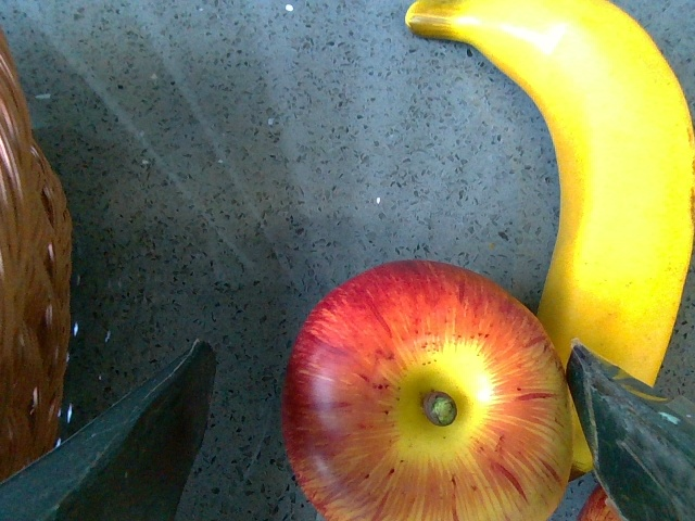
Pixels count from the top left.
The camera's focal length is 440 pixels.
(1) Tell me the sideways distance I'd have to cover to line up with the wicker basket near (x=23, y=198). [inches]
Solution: 3 left
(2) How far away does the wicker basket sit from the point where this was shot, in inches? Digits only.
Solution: 4
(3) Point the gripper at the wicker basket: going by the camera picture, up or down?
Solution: up
